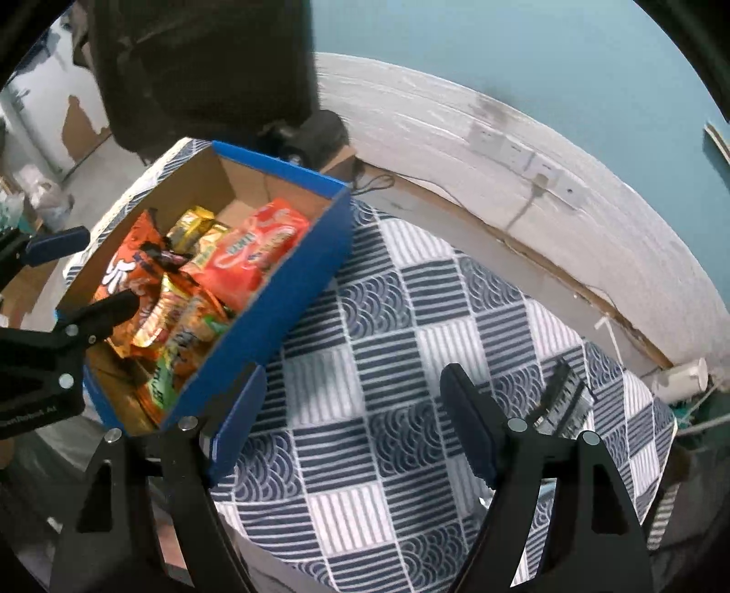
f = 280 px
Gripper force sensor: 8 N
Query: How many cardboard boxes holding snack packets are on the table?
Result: One
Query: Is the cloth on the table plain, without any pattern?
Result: No, it's patterned.
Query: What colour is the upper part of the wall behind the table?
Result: The upper part of the wall is light blue.
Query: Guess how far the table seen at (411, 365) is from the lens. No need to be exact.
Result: 259 millimetres from the camera.
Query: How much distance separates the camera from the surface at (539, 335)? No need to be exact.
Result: 268 millimetres or so.
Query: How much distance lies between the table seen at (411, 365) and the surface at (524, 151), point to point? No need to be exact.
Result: Best guess: 573 millimetres.
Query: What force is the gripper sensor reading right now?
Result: 8 N
